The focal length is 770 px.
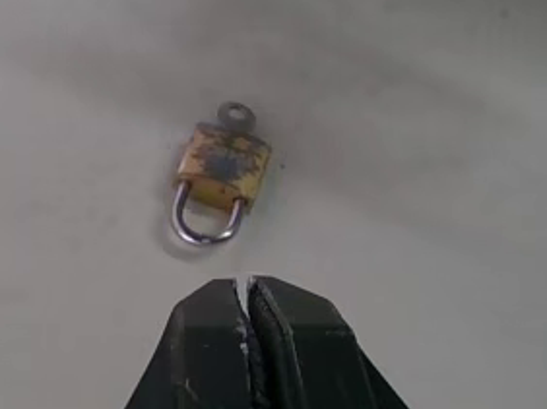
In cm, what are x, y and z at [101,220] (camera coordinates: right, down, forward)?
(-4.6, 0.4, 20.2)

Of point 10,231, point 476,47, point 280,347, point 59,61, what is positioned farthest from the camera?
point 476,47

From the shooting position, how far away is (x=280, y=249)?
21.1 cm

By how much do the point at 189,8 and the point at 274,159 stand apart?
7.3 centimetres

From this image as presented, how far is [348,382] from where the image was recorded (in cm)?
7.1

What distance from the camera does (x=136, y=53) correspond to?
0.248 m

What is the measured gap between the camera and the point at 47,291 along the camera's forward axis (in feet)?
0.601

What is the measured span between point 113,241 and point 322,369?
0.135 meters

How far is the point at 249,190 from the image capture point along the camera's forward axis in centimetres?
21.2

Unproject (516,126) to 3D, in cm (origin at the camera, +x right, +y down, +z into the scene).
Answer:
(8.0, -2.5, 26.7)

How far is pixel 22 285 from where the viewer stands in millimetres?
182

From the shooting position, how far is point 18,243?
7.46 inches

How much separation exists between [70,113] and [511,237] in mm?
135

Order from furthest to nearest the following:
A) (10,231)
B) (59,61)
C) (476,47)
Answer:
(476,47), (59,61), (10,231)

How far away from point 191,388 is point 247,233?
0.468 feet

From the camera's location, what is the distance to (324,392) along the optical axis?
7.0cm

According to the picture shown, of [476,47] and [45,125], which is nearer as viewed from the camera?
[45,125]

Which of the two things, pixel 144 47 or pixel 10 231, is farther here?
pixel 144 47

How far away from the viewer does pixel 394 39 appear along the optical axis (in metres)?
0.284

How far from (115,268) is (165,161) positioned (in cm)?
4.1

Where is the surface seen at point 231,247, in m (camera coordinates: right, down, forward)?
(-0.012, 0.012, 0.207)

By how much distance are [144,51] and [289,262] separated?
9.0 centimetres

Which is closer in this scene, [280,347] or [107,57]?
[280,347]
